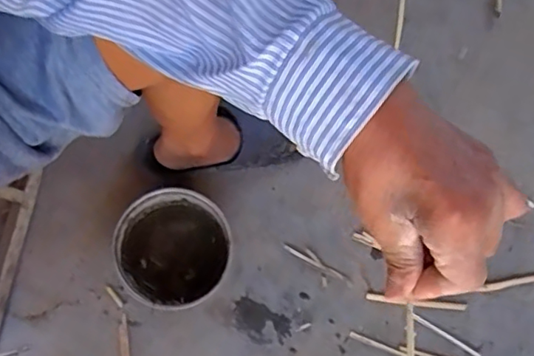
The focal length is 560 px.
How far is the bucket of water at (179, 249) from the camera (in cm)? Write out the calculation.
Endpoints: (172, 187), (172, 310)
Real span ≈ 17.7 cm
Apparent span = 310 - 187 = 123 px
Depth = focal length · real span / apparent span = 560 · 17.7 / 123 = 80.6 cm
